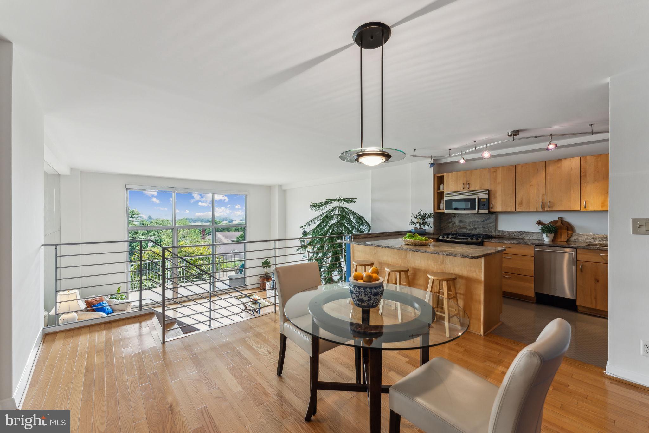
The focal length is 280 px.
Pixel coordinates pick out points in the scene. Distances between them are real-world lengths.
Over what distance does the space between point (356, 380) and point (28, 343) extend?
2560 millimetres

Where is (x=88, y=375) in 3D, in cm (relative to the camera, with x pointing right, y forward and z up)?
(-181, 216, -121)

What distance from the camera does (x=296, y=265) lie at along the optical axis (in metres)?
2.29

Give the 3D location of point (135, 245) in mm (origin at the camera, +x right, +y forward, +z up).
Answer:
(-4565, 6836, -690)

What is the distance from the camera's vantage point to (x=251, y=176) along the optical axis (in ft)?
23.6

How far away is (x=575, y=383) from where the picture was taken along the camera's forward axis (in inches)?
80.3

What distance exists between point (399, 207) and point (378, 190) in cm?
62

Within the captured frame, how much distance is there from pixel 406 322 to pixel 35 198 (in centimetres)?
317

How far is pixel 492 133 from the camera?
354cm

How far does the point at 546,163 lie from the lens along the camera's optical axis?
3.95 meters

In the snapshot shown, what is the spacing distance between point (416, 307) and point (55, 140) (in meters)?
4.78

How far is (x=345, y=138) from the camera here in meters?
3.77

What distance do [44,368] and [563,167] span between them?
235 inches

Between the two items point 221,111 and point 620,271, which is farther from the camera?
point 221,111

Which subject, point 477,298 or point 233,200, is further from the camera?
point 233,200

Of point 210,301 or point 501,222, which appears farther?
point 501,222

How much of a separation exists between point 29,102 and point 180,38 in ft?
5.13

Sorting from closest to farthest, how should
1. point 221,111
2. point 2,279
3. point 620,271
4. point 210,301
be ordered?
point 2,279 → point 620,271 → point 221,111 → point 210,301

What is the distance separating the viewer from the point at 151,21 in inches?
59.6

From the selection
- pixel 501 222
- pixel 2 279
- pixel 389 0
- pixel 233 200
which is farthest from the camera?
pixel 233 200

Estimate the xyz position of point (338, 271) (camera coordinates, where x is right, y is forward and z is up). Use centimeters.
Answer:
(28, 575, -112)

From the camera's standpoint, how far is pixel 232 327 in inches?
120

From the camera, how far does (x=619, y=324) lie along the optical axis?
83.4 inches
